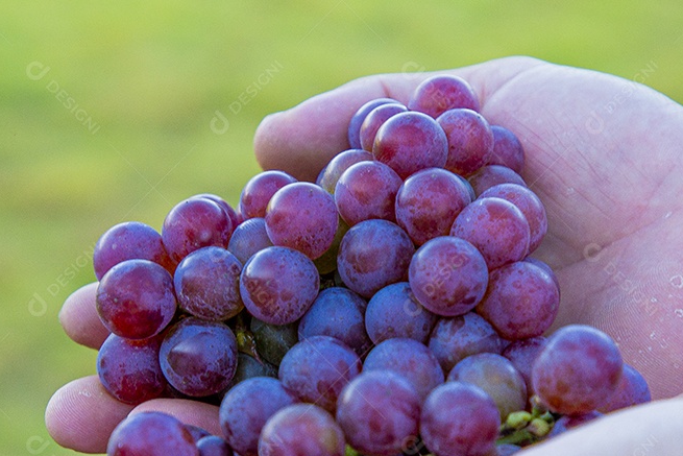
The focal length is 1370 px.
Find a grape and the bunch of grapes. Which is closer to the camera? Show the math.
Grape: at (152, 455), depth: about 27.9 cm
Bunch of grapes: at (342, 332), depth: about 31.3 cm
Depths: 27.9 < 31.3
Closer to the camera: grape
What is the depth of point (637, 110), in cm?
38.3
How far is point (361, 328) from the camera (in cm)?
31.5
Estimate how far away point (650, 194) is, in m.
0.38
